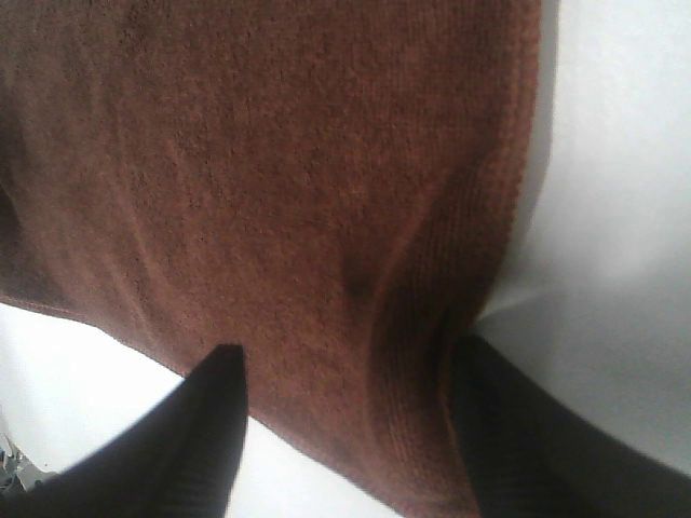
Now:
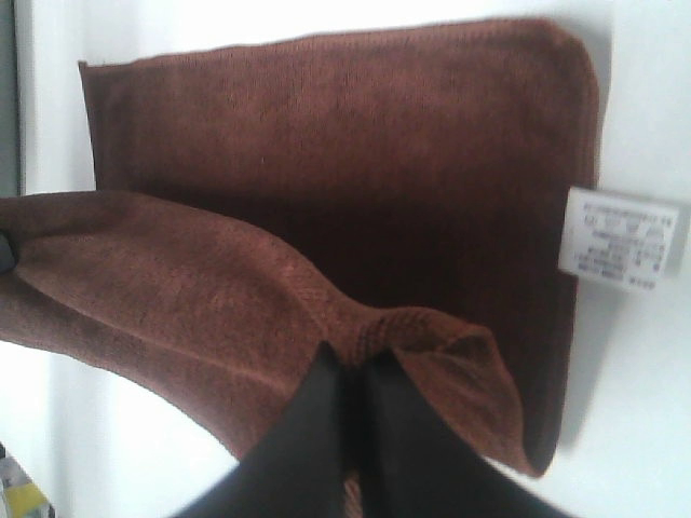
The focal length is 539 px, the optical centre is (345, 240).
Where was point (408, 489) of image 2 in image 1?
on the gripper
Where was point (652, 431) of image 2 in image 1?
[588, 116]
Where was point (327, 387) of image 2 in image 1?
on the gripper
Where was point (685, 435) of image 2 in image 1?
[648, 101]
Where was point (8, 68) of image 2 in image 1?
out of view
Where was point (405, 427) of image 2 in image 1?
on the gripper
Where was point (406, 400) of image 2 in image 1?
on the gripper
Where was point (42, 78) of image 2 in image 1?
out of view
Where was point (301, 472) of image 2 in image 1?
on the gripper
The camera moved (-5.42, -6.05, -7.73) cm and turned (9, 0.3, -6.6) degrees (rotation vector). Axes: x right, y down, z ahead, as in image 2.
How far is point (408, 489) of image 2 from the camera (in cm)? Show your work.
Match in image 1: it moves with the camera, so can't triangulate
Depth ≈ 6.5 cm
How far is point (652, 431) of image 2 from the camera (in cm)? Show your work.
Match in image 1: (588, 116)
Lens distortion: small
With the camera's turn undone = (588, 116) rotated by (-9, -0.3, 6.6) degrees = (588, 230)
Parallax in y = 230 - 431 = -201 px
Pixels from centre = 230 - 240 = -10 px
Depth = (focal length · move down - pixels from centre · move ahead) / parallax = (539 · (-6.05) - (-10) · (-7.73)) / (-201) = (-3260.95 - 77.3) / (-201) = -3338.25 / (-201) = 16.6 cm
